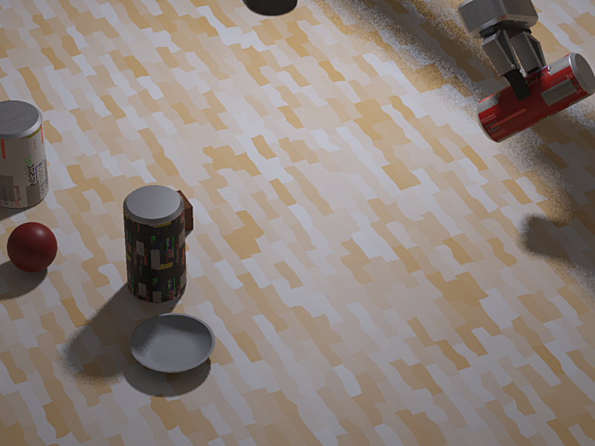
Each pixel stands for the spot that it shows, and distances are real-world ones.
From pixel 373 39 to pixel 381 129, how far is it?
19.9 cm

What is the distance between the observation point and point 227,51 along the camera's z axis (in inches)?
95.75

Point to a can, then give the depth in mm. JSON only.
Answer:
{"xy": [543, 101], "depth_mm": 2071}

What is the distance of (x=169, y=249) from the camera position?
2.00m

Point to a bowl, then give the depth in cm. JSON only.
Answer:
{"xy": [172, 343], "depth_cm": 200.0}

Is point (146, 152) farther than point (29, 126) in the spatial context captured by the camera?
Yes

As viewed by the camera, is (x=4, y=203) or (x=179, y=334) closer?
(x=179, y=334)

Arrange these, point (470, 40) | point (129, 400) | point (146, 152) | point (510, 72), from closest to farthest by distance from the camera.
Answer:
point (129, 400) → point (510, 72) → point (146, 152) → point (470, 40)

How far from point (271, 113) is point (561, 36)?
1.402 ft

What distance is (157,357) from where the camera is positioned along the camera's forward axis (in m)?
1.98

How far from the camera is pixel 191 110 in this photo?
2331 millimetres

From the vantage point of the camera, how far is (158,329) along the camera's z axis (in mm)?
2009

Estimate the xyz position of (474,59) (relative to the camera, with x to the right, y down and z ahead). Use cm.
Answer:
(23.3, -21.4, 242.6)

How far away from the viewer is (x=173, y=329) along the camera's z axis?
201.2cm

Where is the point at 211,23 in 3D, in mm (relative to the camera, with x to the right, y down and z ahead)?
(-115, -268, 2482)

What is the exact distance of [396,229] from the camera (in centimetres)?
215.8

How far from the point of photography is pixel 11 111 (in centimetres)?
214.0

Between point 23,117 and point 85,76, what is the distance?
0.875 ft

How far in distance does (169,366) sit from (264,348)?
106 millimetres
